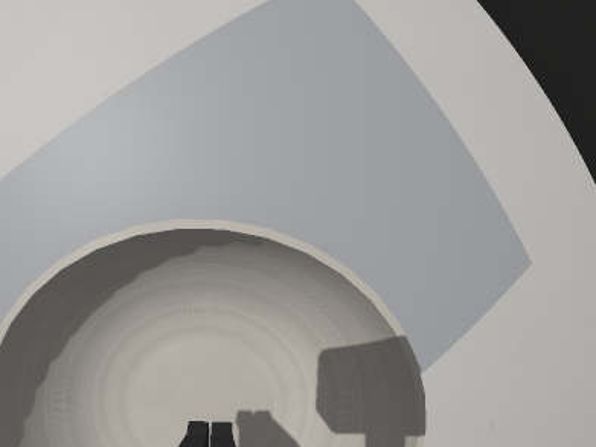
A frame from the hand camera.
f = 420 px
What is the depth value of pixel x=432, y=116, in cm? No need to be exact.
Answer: 21 centimetres.
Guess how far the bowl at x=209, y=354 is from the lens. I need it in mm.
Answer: 175 millimetres.
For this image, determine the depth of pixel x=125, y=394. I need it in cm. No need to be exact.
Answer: 17 centimetres.
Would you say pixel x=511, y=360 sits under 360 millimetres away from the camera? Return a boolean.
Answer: True
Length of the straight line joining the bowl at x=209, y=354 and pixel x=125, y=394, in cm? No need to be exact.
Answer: 4 centimetres.
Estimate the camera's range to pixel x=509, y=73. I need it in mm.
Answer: 225 millimetres.
